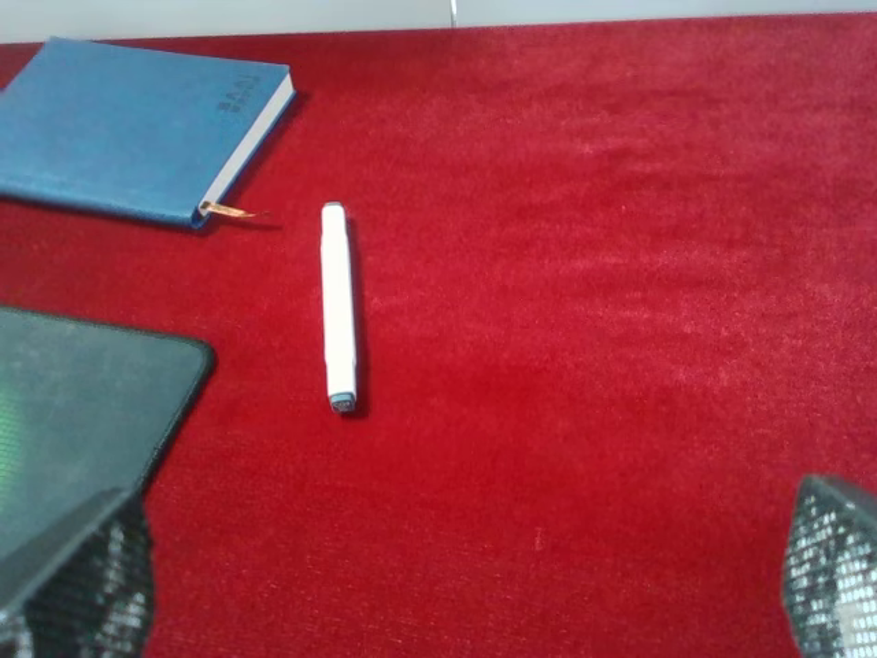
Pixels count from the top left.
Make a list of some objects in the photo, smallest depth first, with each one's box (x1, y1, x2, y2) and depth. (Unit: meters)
black mouse pad: [0, 307, 214, 559]; 0.452 m
white marker pen: [321, 203, 356, 413]; 0.454 m
blue notebook: [0, 38, 295, 228]; 0.577 m

